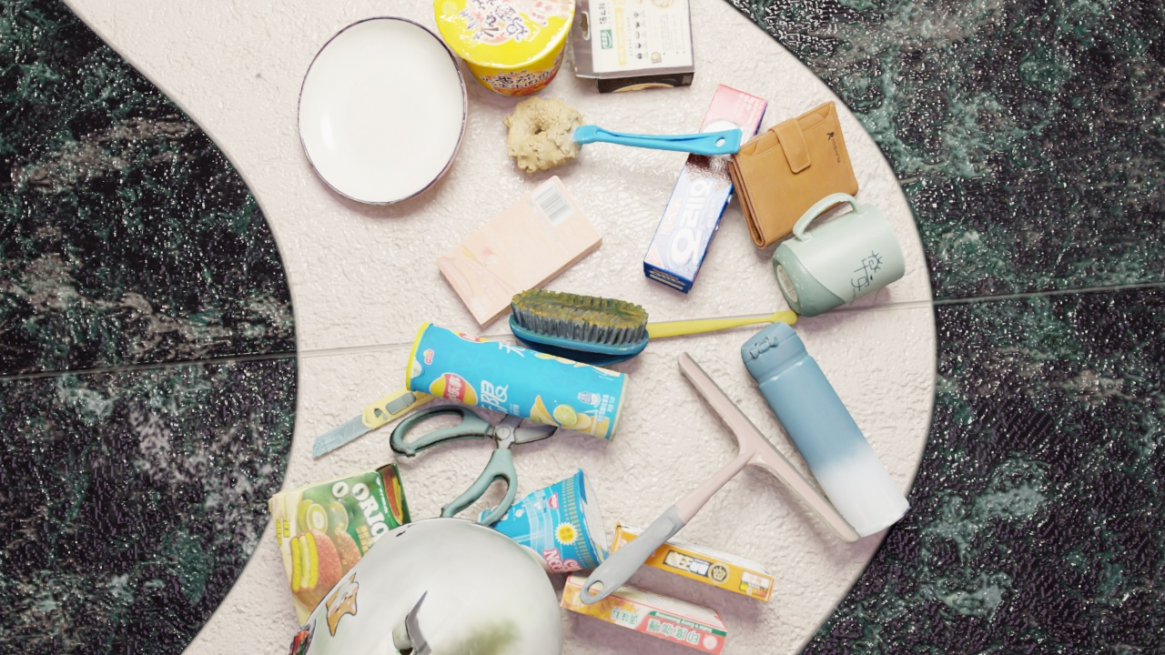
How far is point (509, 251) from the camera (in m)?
0.861
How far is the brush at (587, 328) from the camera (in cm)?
84.3
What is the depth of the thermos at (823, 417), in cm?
82.5
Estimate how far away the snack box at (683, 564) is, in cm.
81.1
